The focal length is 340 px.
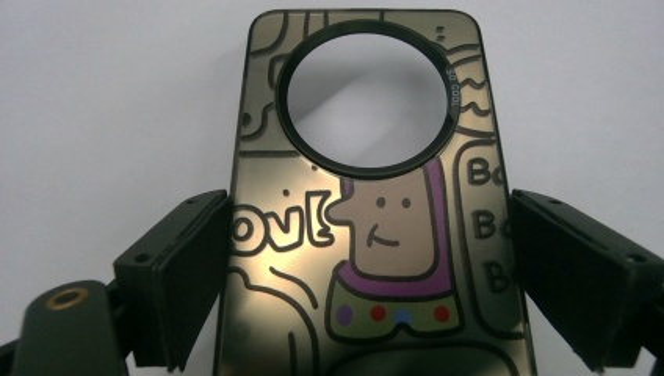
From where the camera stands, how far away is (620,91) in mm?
132

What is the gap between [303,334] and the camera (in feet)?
0.245

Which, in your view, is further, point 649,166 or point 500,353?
point 649,166

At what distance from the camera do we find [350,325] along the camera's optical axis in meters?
0.075

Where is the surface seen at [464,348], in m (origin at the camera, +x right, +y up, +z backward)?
(0.029, -0.035, -0.073)

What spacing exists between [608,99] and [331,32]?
0.112 m

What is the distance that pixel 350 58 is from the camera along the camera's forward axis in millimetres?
129

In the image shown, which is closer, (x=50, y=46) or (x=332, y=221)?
(x=332, y=221)

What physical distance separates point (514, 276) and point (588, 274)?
0.058ft

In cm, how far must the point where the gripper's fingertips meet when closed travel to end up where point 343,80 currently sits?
4.9

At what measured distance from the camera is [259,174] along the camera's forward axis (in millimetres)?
88

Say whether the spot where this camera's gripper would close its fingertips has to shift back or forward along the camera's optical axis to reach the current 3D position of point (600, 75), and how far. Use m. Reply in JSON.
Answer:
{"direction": "forward", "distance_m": 0.021}

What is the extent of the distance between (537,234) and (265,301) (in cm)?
6.2

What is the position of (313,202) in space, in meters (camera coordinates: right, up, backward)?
(-0.005, -0.004, -0.085)

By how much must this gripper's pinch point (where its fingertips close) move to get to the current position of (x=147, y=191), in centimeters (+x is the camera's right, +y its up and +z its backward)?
(-7.6, 0.6, -0.8)

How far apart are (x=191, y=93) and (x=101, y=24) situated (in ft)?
0.181

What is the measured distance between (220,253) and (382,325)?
0.133 feet

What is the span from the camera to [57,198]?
12.0 centimetres

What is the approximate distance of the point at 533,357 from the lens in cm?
7.4

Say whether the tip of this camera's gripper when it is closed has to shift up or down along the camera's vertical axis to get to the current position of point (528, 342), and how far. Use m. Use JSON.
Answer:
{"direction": "down", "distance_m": 0.027}

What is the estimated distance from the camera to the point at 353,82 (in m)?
0.126

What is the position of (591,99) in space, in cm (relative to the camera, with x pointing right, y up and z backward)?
(10.1, 3.5, -13.1)

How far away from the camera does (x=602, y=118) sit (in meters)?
0.128

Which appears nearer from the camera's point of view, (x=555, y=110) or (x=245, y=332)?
(x=245, y=332)

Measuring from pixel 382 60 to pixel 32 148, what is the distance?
13.5 centimetres
